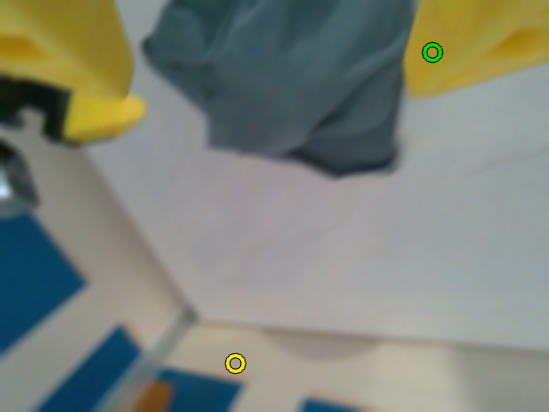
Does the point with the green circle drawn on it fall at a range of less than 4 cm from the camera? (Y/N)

N

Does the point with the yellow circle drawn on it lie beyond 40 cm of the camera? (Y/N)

Y

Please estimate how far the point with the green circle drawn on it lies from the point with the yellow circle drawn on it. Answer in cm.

69.3

